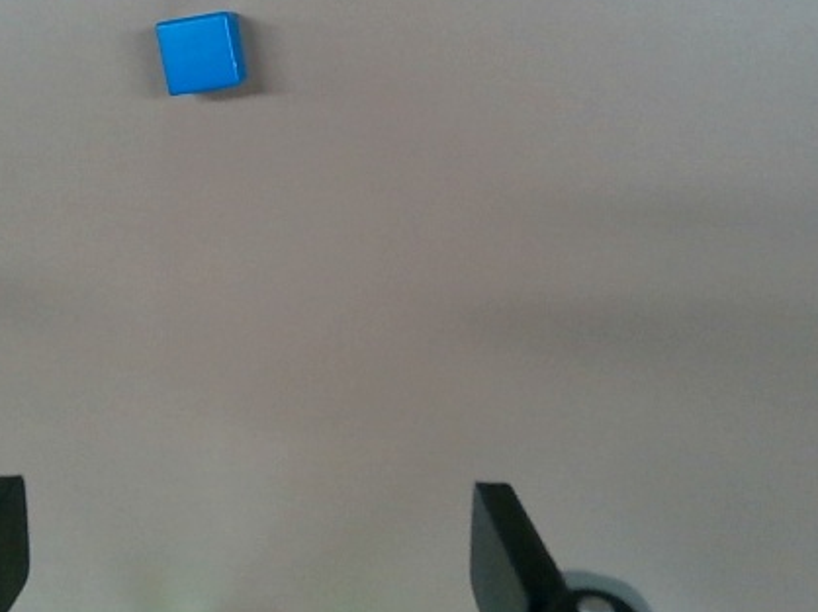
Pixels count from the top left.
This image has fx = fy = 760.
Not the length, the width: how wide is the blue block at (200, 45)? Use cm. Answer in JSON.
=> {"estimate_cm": 5.5}
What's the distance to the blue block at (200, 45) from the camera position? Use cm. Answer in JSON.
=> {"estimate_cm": 51.2}
